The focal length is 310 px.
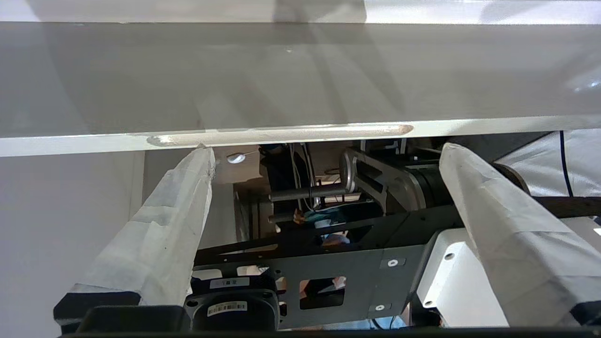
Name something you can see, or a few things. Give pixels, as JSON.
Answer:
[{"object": "slot handle", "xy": [281, 135]}]

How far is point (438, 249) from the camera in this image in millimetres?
333

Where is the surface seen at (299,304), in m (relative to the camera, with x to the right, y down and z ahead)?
(-0.001, 0.159, 0.368)

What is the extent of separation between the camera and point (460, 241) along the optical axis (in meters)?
0.322

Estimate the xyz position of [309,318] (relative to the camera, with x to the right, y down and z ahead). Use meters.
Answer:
(0.011, 0.184, 0.383)

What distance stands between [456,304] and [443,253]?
74 millimetres

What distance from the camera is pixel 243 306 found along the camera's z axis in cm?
30.6

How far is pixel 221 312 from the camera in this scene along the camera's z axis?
30.3 cm

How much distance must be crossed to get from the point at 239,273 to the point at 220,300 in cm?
3.1

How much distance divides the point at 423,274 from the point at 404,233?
72mm

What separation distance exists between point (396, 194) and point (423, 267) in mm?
143

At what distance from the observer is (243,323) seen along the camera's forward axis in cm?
30.0

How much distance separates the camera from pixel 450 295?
0.355 meters

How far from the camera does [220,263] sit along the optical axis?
1.021 ft

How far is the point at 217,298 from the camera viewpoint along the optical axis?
30.7 centimetres
